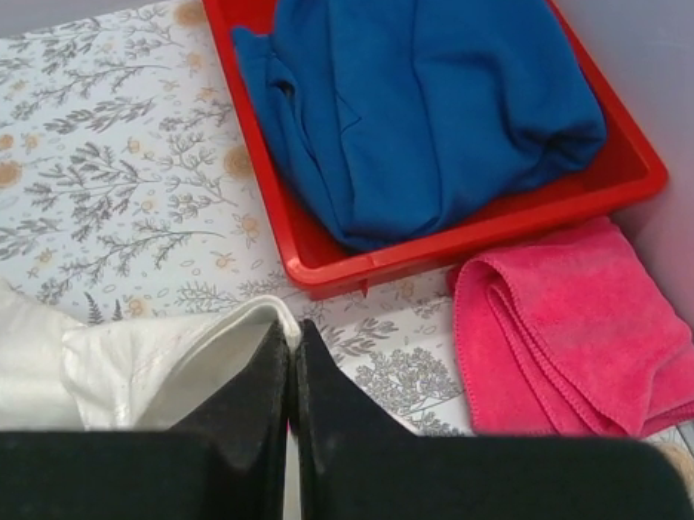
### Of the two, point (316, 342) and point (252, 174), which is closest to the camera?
point (316, 342)

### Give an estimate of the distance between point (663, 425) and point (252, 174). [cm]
37.9 cm

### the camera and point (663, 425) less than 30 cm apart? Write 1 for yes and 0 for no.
0

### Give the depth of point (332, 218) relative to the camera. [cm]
44.3 cm

